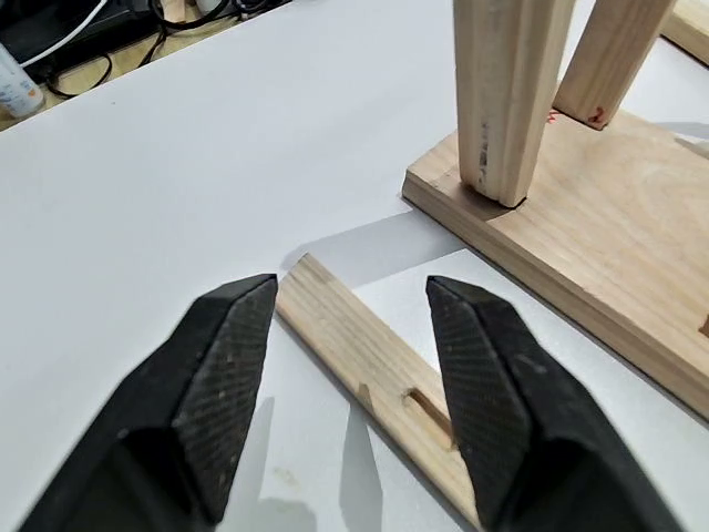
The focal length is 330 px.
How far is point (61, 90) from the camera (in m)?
0.354
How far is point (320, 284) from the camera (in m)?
0.190
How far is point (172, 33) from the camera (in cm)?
38.3
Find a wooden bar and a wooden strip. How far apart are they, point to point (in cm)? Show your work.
Wooden bar: pixel (511, 41), depth ~ 11.9 cm
Wooden strip: pixel (392, 381), depth ~ 16.3 cm
Difference across the image ~ 14.0 cm
Depth difference = 16.3 - 11.9 = 4.4 cm
Distance = sqrt(difference across the image**2 + depth difference**2) = sqrt(14.0**2 + 4.4**2) = 14.7 cm
